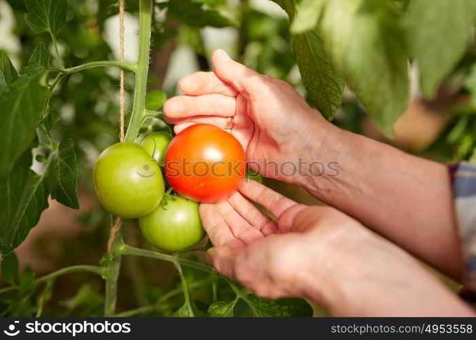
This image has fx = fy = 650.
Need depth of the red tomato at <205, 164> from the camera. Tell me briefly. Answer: Its depth is about 22.5 in.
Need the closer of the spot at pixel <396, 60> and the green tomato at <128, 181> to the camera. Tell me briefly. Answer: That's the spot at pixel <396, 60>.
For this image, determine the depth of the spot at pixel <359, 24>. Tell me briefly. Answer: Looks like 16.9 in.
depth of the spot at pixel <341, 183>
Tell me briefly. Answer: Somewhere near 24.5 in.
